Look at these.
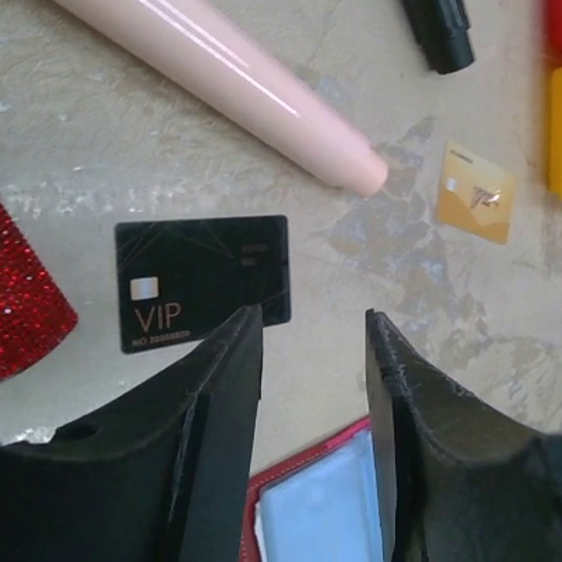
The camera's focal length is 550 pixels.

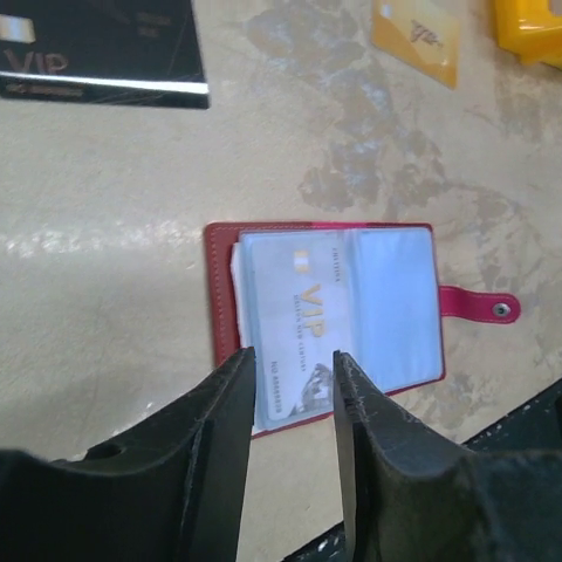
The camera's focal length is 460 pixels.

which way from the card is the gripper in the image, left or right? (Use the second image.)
left

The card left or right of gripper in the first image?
left

